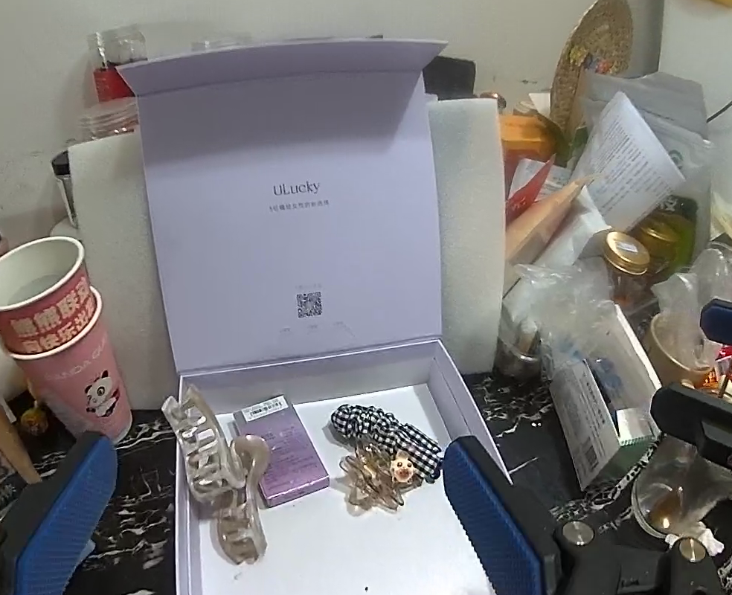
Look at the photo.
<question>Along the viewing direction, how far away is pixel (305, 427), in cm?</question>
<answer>38.1 cm</answer>
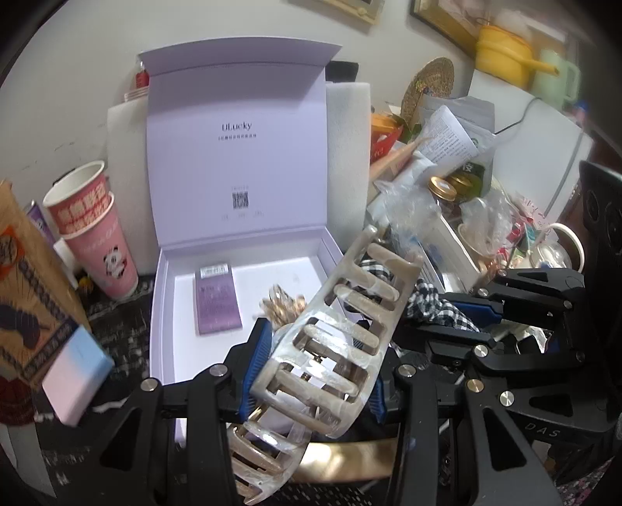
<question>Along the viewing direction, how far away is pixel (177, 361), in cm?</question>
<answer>22.2 cm</answer>
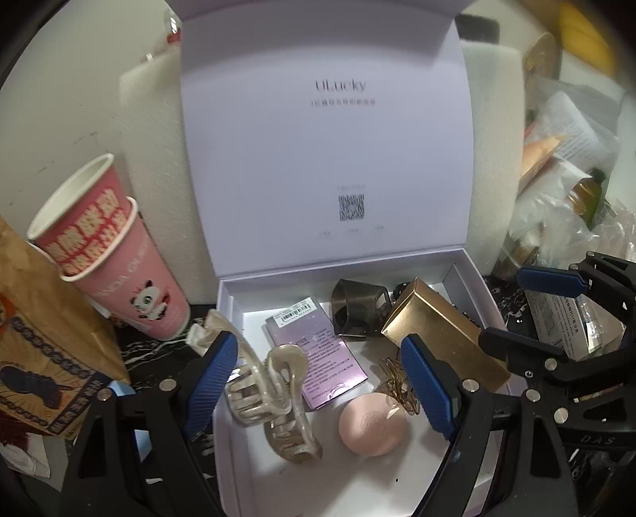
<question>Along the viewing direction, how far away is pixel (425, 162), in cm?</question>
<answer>16.2 cm</answer>
